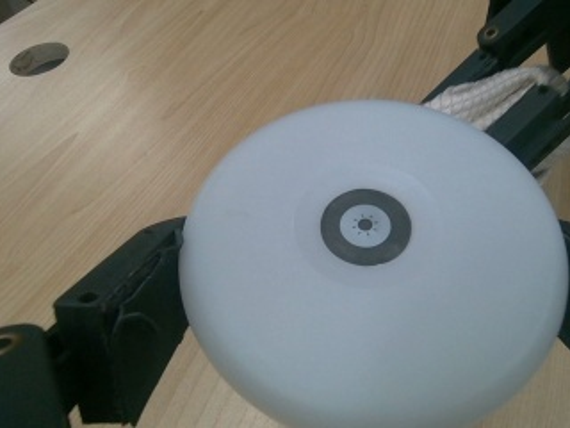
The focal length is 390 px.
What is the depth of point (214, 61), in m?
0.319
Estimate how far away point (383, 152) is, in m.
0.085
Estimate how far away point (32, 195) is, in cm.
24.8
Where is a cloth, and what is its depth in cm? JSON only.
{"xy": [494, 88], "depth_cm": 12.5}
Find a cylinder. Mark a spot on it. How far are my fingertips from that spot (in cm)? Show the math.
Where the fingertips would meet: pixel (355, 236), depth ≈ 11.2 cm
Cylinder: pixel (371, 259), depth ≈ 7.3 cm
Forward = object depth - fingertip depth = 7.3 - 11.2 = -3.9 cm
Right of the fingertips ≈ -0.1 cm
Down from the fingertips ≈ 0.2 cm
Straight-line distance = √(forward² + right² + down²) = √((-3.9)² + (-0.1)² + 0.2²) = 3.9 cm
